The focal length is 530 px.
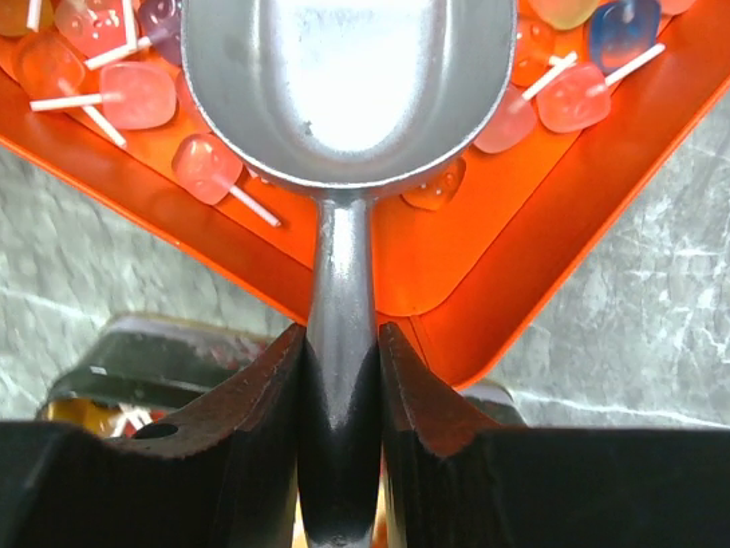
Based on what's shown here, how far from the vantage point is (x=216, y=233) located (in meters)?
0.162

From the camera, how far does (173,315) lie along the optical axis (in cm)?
20.0

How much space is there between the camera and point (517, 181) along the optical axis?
0.609ft

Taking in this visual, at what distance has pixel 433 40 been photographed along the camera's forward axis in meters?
0.141

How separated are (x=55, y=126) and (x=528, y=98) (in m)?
0.148

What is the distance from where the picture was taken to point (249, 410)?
85 mm

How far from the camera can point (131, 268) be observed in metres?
0.192

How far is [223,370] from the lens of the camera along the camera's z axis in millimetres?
176

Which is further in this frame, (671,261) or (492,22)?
(671,261)

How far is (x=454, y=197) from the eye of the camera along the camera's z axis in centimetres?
18.5

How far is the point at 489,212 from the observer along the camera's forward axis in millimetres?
189

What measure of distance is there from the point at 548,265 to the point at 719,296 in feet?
0.376

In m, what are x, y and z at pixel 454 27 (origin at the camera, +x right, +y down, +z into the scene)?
(0.024, -0.065, 0.138)

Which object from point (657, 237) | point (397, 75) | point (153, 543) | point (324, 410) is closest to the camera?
point (153, 543)

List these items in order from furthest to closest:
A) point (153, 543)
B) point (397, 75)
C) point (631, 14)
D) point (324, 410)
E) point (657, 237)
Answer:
1. point (657, 237)
2. point (631, 14)
3. point (397, 75)
4. point (324, 410)
5. point (153, 543)

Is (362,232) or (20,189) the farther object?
(20,189)

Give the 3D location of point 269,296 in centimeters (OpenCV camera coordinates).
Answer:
(-2.7, 0.6, 14.8)

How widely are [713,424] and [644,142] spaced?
0.161 m

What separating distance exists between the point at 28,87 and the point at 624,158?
0.179m

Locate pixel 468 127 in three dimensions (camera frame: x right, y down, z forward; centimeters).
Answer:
(2.5, -3.5, 12.8)

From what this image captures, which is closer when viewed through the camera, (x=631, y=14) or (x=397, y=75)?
(x=397, y=75)

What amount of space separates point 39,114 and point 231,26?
6.9 centimetres

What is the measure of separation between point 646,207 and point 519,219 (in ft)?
0.183
